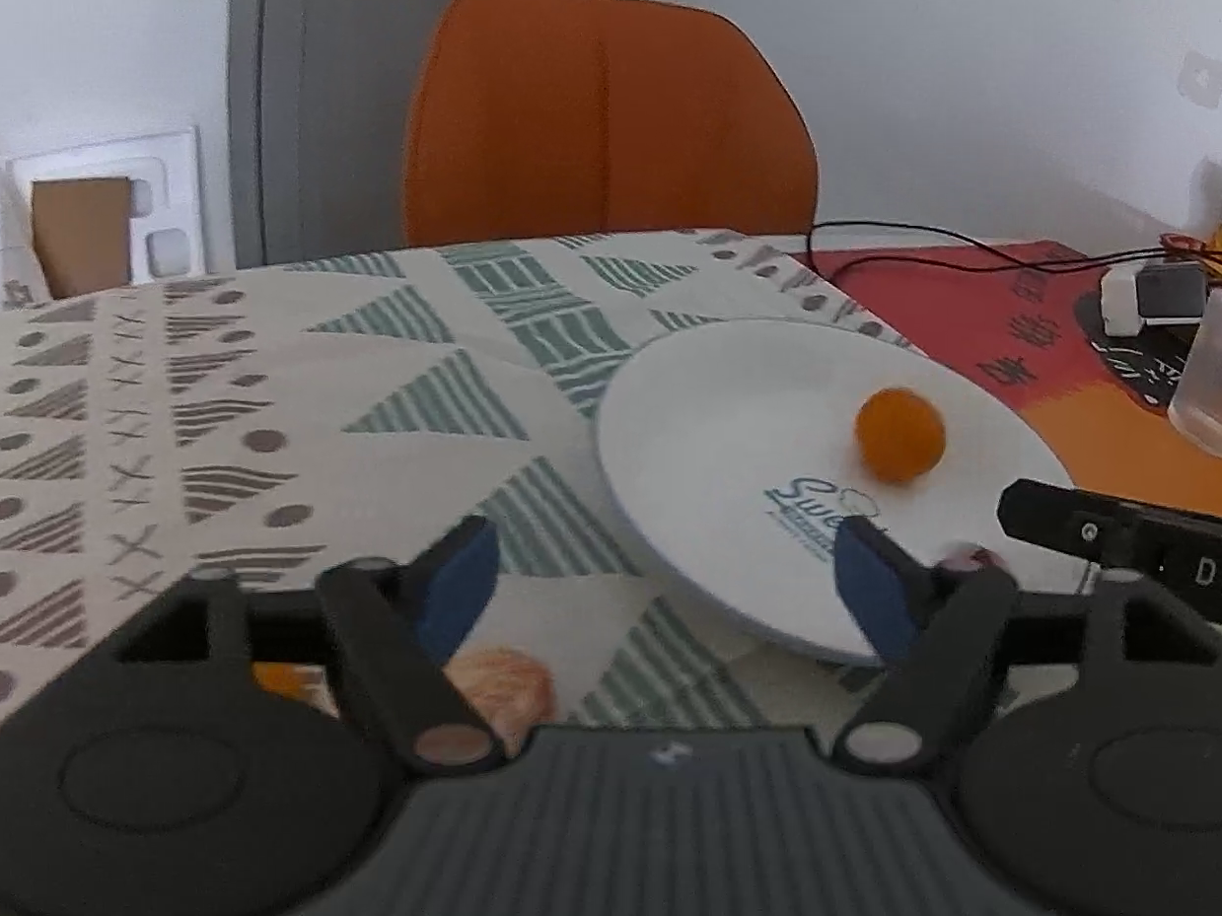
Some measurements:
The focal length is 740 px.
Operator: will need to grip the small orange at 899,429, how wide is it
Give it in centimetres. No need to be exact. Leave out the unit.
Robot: 4
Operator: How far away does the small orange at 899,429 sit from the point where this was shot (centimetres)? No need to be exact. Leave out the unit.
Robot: 31
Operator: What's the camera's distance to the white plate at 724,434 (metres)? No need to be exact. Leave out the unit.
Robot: 0.32
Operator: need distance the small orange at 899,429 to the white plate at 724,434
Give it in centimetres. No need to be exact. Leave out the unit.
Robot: 8
